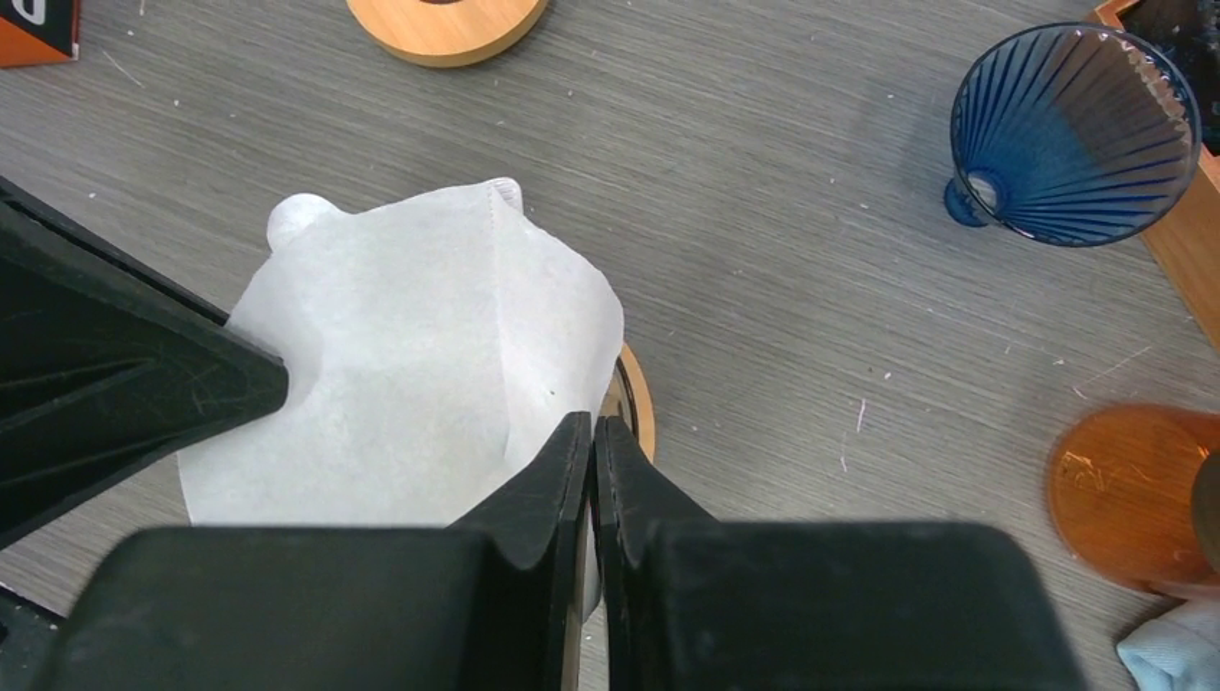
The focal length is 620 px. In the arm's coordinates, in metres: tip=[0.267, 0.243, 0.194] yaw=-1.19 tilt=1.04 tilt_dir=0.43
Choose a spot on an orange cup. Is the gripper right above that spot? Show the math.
Orange cup: at (1130, 498)
Where the gripper would land: (622, 443)
Offset right in the image ≈ 0.246 m
Offset up in the image ≈ -0.028 m
Image right, in the arm's axes = (cos(yaw), sin(yaw)) = (cos(-1.19), sin(-1.19)) = (0.372, -0.928)
Image up, in the arm's axes = (-sin(yaw), cos(yaw)) = (0.928, 0.372)
Move = offset right × image right + offset up × image up = 0.246 × (0.372, -0.928) + (-0.028) × (0.928, 0.372) = (0.066, -0.239) m
Target = tip + move = (0.267, 0.243) + (0.066, -0.239) = (0.333, 0.004) m
Length of the move = √(0.066² + (-0.239)²) = 0.248 m
Lined up (within 0.02 m)? 0.248 ≥ 0.02, so no
